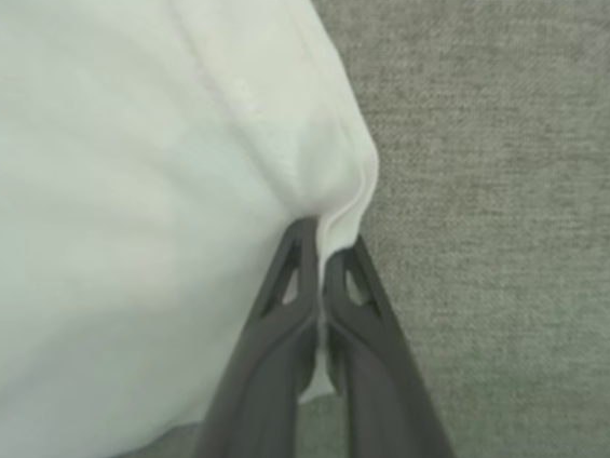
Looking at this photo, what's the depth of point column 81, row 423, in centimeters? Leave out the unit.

10.5

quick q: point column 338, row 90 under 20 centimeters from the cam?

yes

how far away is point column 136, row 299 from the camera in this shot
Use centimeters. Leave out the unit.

9.7

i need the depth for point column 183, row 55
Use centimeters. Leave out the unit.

8.4

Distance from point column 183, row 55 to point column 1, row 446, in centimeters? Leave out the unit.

8.4

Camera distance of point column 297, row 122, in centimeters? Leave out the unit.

8.7

